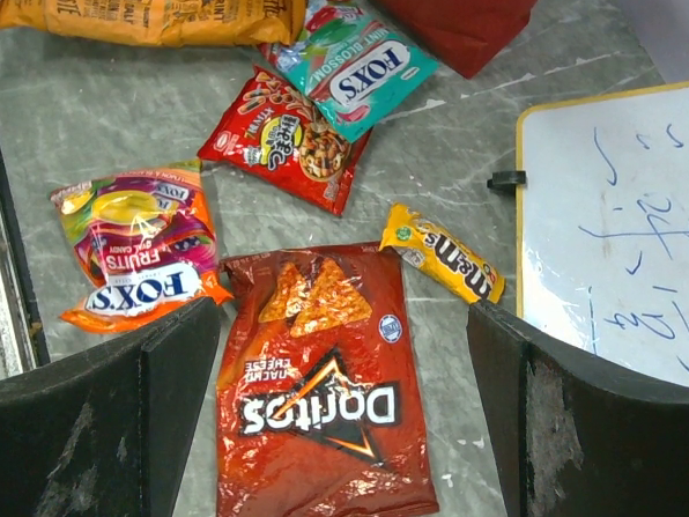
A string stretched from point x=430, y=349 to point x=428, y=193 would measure 6.1 inches.
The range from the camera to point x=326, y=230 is 17.2 inches.
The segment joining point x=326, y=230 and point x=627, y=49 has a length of 17.0 inches.
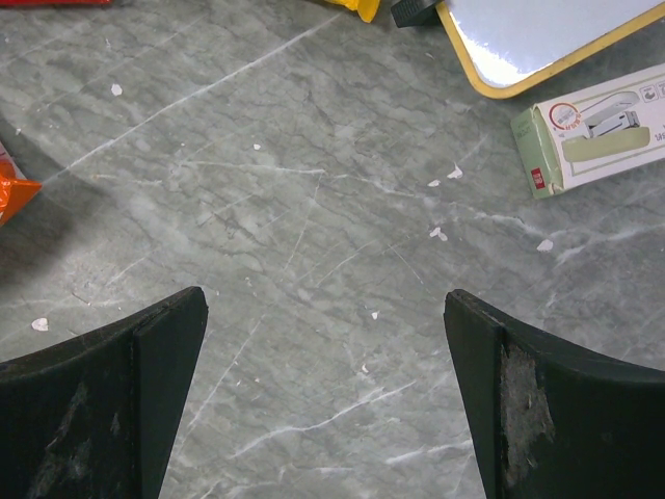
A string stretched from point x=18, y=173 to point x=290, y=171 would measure 6.4 inches.
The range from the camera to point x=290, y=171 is 10.5 inches.
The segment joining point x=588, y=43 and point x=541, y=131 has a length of 1.9 inches.
